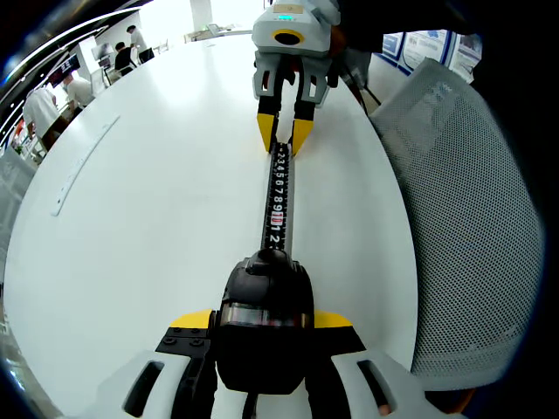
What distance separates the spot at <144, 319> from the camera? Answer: 5.2 in from the camera.
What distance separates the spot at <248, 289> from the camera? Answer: 3.2 in from the camera.
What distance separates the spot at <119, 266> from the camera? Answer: 6.1 in from the camera.
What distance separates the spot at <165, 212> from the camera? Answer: 7.2 in from the camera.
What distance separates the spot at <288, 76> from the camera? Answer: 7.1 in from the camera.
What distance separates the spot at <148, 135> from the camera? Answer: 9.9 in from the camera.
